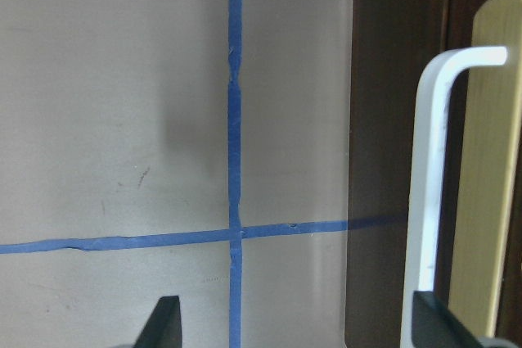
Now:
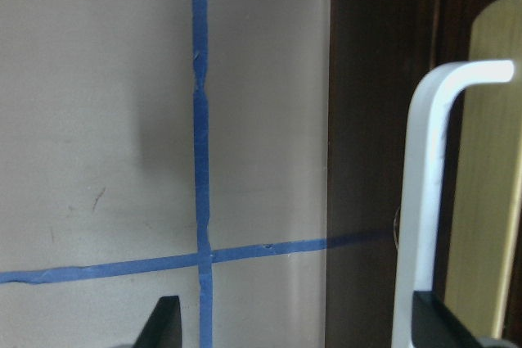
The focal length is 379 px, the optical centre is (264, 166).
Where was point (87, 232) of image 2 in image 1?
[133, 207]
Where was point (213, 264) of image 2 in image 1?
[242, 240]
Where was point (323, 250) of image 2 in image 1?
[344, 231]
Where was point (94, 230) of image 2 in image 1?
[139, 205]
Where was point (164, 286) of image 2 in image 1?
[198, 258]
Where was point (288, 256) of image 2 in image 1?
[311, 235]
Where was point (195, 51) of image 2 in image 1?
[231, 47]
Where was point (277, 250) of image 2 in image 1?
[302, 230]
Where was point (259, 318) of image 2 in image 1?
[284, 292]
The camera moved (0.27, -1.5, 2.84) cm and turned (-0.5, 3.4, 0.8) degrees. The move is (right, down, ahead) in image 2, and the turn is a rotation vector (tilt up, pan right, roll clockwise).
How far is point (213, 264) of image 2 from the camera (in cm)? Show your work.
Match in image 1: (242, 240)
Lens distortion: small
With the camera's turn undone = (242, 240) rotated by (0.5, -3.4, -0.8) degrees = (220, 237)
Shift in y = 237 - 264 = -27 px
Pixels from centre = 237 - 166 = 71 px
Depth = (focal length * move down - pixels from centre * move ahead) / shift = (379 * (-1.5) - 71 * 2.84) / (-27) = (-568.5 - 201.64) / (-27) = -770.14 / (-27) = 28.5 cm
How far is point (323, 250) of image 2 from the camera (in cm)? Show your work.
Match in image 1: (344, 231)
Lens distortion: small
With the camera's turn undone = (344, 231) rotated by (0.5, -3.4, -0.8) degrees = (322, 226)
Shift in y = 226 - 250 = -24 px
Pixels from centre = 226 - 166 = 60 px
Depth = (focal length * move down - pixels from centre * move ahead) / shift = (379 * (-1.5) - 60 * 2.84) / (-24) = (-568.5 - 170.4) / (-24) = -738.9 / (-24) = 30.8 cm
